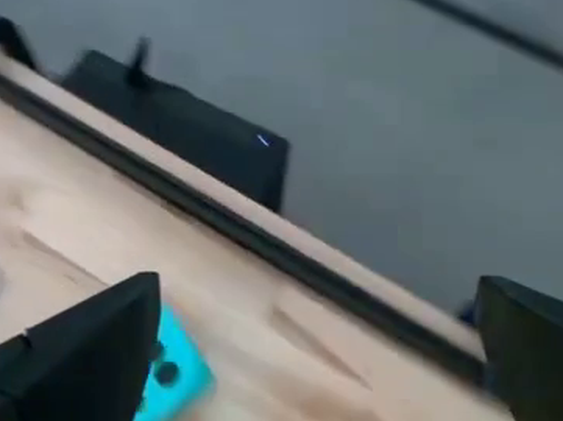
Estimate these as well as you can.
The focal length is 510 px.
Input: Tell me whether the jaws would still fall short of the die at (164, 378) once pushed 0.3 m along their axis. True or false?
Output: False.
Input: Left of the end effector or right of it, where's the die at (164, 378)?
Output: Left.
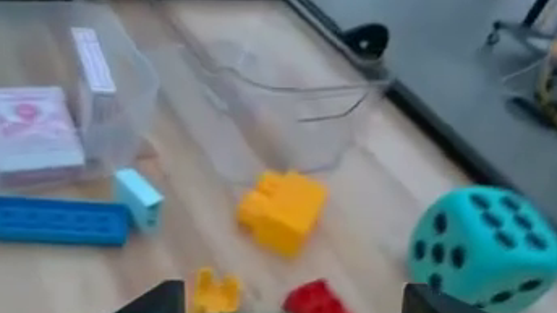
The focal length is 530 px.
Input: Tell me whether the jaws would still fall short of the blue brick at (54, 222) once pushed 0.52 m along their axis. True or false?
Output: False.
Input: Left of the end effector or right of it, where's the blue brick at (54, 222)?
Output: Left.
